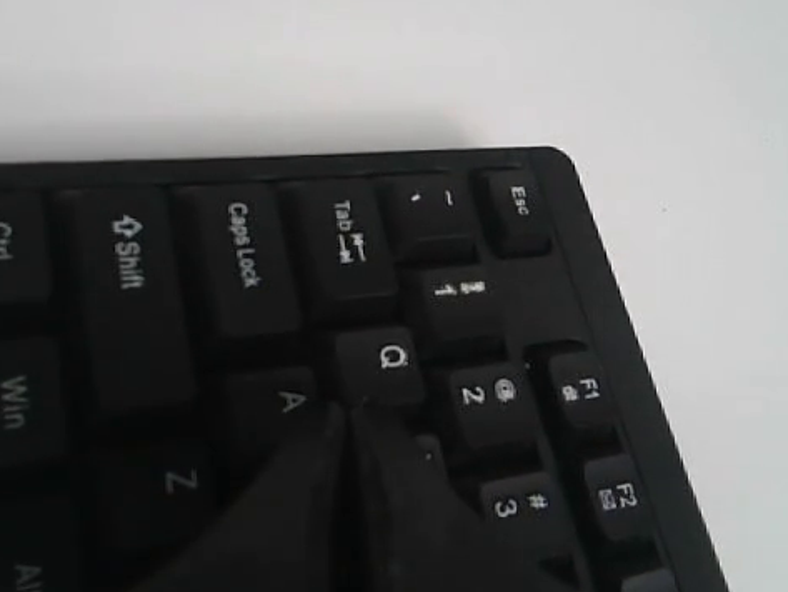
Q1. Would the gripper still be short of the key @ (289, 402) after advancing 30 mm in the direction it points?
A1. Nope.

